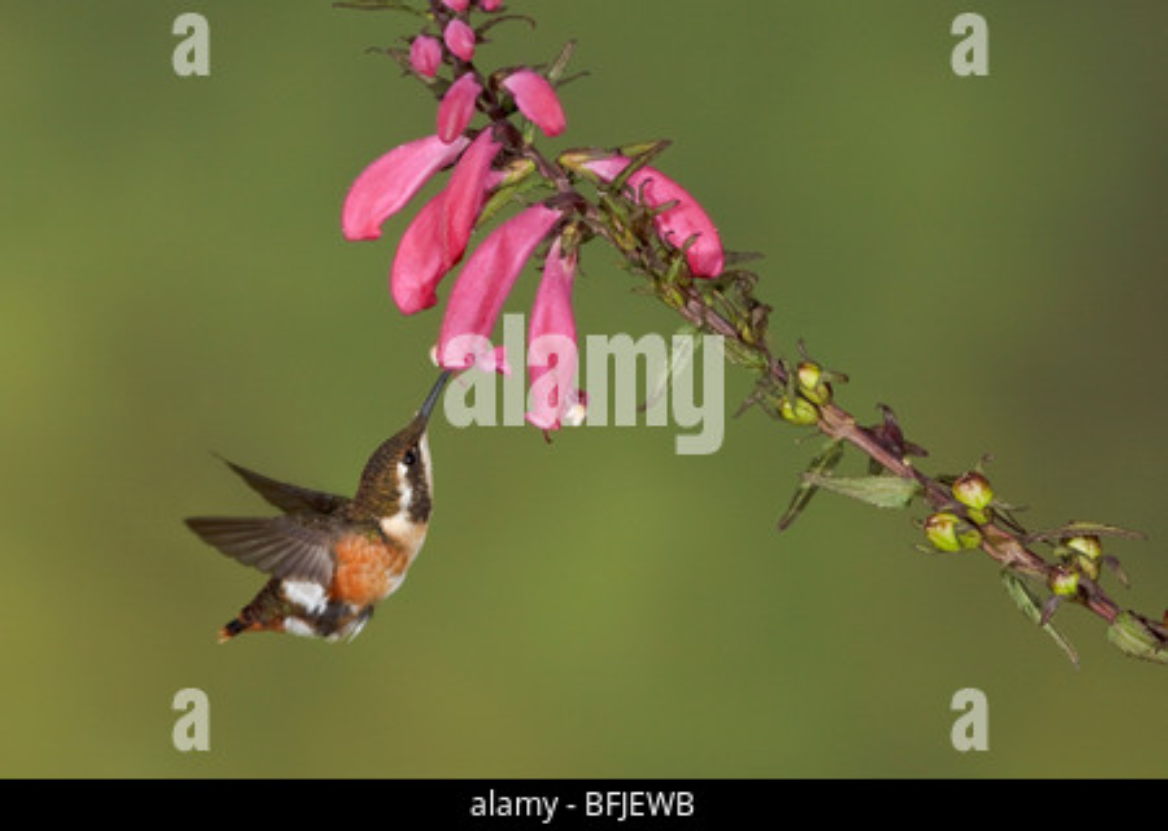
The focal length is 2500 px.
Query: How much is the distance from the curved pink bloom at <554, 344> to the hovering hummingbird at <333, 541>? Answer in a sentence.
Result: I get 10.5 centimeters.
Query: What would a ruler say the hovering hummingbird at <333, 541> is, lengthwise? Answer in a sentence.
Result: I make the hovering hummingbird at <333, 541> about 7.6 centimeters.
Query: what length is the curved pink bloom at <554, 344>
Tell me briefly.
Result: around 3.6 centimeters
